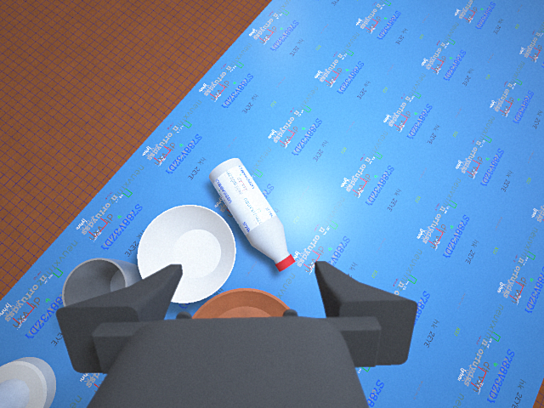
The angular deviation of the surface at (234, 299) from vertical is 52°.
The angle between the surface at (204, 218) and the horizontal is 65°.
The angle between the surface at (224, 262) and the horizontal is 64°.
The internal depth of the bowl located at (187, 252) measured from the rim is 0.060 metres.
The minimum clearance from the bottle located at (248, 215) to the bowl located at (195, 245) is 0.024 metres.
